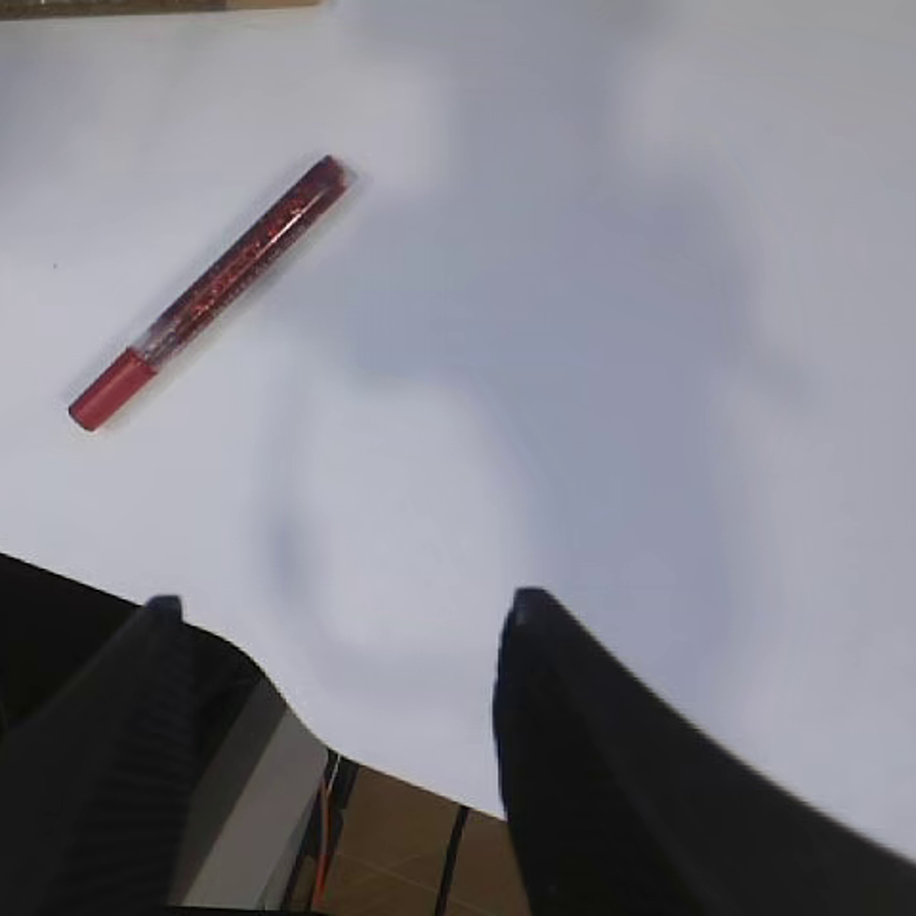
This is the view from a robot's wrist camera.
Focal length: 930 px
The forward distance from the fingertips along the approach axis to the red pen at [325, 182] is 233 mm.
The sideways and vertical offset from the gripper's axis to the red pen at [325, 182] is 0 mm to the left and 14 mm up.
